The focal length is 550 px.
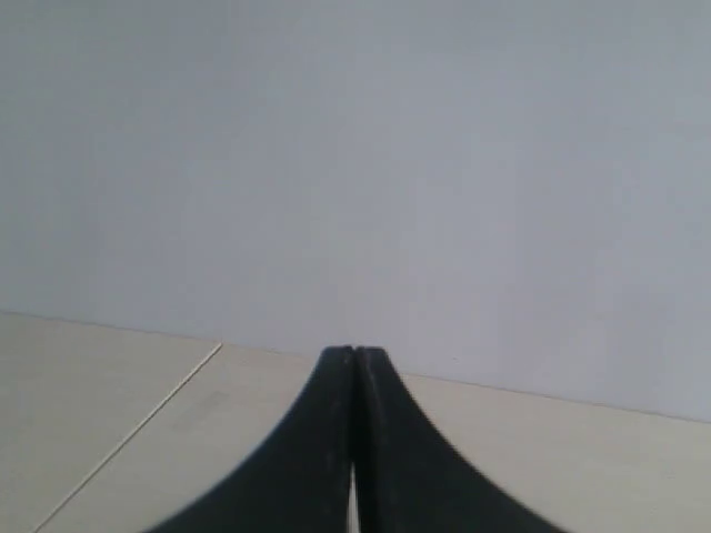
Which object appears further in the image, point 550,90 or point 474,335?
point 474,335

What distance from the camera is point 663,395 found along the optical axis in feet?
2.077

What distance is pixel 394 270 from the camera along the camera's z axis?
0.643 metres

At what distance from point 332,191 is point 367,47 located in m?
0.159

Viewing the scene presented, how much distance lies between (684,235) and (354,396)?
0.576 meters

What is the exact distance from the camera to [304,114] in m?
0.596

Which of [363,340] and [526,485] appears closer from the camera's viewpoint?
[526,485]

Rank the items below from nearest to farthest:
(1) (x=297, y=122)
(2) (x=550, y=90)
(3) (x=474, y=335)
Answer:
(2) (x=550, y=90) → (1) (x=297, y=122) → (3) (x=474, y=335)

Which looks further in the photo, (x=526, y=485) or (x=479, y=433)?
(x=479, y=433)

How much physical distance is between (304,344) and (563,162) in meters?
0.381

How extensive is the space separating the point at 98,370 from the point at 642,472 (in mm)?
632

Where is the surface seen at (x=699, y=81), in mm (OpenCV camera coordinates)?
(317, -147, 506)

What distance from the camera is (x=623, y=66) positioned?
51.4 centimetres

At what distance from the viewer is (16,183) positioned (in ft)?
2.325

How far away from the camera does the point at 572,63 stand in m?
0.522

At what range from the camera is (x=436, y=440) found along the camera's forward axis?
0.079m

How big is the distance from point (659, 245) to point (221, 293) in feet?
1.671

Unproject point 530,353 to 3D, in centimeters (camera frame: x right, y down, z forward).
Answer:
(20.9, 13.2, 64.9)

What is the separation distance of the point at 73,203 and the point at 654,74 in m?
0.670

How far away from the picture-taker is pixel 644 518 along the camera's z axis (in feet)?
1.700

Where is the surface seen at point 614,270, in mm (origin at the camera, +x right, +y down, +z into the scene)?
(281, 31, 593)

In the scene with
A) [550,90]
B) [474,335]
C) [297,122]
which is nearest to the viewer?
[550,90]

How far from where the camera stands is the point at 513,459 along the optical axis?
580 mm
